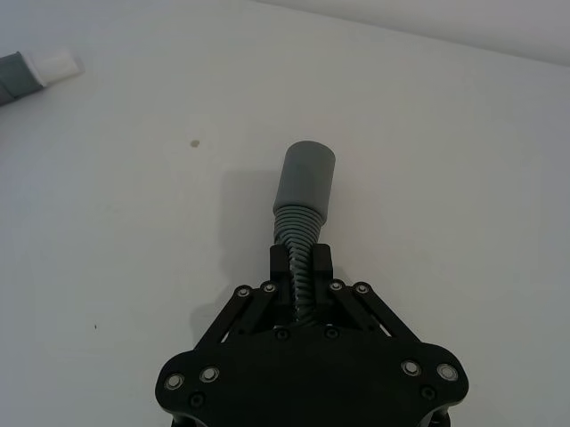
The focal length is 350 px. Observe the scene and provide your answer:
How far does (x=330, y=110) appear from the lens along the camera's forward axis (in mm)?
229

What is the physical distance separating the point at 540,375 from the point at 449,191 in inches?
3.73

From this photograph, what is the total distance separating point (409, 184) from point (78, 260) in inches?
7.17

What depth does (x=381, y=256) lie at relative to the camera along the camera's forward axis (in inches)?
6.98

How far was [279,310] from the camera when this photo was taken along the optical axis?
149 mm

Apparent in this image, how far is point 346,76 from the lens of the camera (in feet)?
0.798

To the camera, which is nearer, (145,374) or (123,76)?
(145,374)

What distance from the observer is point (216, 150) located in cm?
21.9

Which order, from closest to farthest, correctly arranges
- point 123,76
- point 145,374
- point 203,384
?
point 203,384, point 145,374, point 123,76

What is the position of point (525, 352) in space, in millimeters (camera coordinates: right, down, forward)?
(106, 62, 154)

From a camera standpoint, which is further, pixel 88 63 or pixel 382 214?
pixel 88 63

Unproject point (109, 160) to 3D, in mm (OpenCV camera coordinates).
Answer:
(-108, -32, 213)

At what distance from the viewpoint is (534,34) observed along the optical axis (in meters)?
0.240

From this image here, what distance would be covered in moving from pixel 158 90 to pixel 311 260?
0.547 ft

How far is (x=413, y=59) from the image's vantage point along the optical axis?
0.248m

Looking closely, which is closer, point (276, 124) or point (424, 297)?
point (424, 297)

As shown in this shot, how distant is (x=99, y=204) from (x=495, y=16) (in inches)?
11.36

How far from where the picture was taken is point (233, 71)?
0.826 feet

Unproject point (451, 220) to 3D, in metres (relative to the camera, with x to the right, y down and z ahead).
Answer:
(0.087, 0.004, 0.185)

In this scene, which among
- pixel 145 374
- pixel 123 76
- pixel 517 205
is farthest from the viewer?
pixel 123 76

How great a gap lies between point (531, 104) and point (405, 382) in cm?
21.0

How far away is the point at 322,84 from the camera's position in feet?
0.790

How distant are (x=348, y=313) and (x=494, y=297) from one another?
0.080 m
